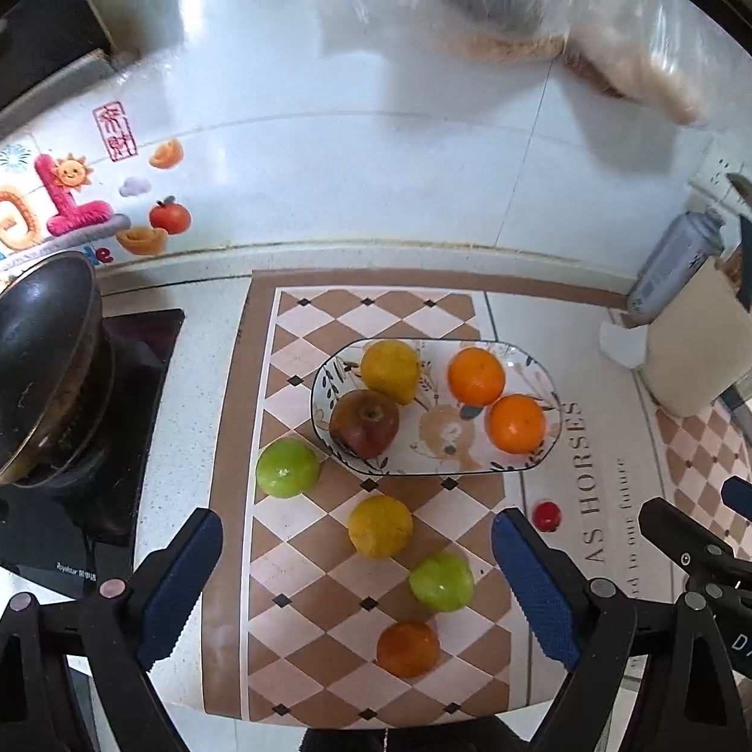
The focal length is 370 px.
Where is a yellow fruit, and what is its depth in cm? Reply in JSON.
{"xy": [390, 369], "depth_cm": 35.4}
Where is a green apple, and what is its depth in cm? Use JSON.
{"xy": [288, 467], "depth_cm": 32.9}
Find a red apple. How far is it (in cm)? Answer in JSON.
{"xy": [365, 424], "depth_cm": 32.7}
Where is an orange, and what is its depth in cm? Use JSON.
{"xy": [408, 649], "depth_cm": 25.4}
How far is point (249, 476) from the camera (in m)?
0.370
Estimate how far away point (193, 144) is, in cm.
30.7
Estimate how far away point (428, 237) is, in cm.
45.6
